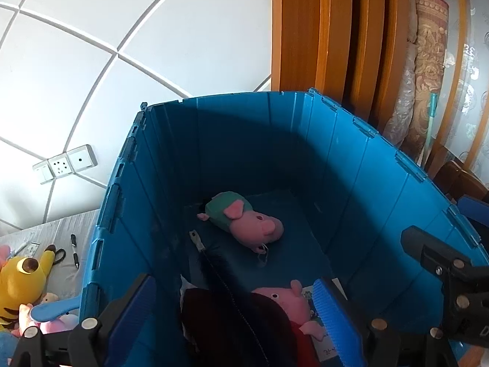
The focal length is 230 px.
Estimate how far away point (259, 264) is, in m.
0.47
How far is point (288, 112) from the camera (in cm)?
48.8
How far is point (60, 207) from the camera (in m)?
0.68
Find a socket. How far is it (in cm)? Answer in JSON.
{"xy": [61, 166], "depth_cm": 57.8}
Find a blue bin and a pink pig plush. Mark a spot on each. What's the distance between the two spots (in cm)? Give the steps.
Blue bin: pixel (309, 164), depth ≈ 51.0 cm
Pink pig plush: pixel (229, 211), depth ≈ 48.0 cm
Difference across the image ≈ 21.8 cm
Depth difference = 51.0 − 48.0 = 3.0 cm
Straight-line distance = √(difference across the image² + depth difference²) = √(21.8² + 3.0²) = 22.0 cm
